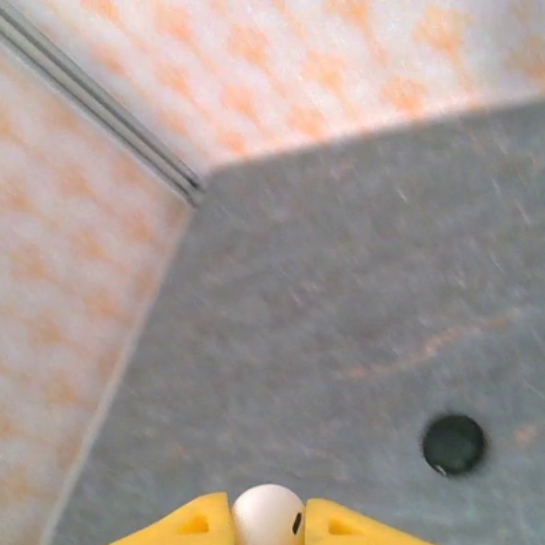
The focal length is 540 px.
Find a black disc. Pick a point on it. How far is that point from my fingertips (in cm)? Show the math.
Where the fingertips would meet: pixel (276, 526), depth ≈ 9.3 cm
Black disc: pixel (453, 442), depth ≈ 41.2 cm
Forward = object depth − fingertip depth = 41.2 − 9.3 = 31.9 cm
Right of the fingertips ≈ 13.8 cm
Down from the fingertips ≈ 5.6 cm
Total distance = √(forward² + right² + down²) = √(31.9² + 13.8² + 5.6²) = 35.2 cm
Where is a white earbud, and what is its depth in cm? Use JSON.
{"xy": [267, 511], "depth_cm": 8.5}
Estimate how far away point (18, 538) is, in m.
0.751
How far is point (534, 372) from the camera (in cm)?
41.7
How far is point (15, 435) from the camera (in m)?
0.744
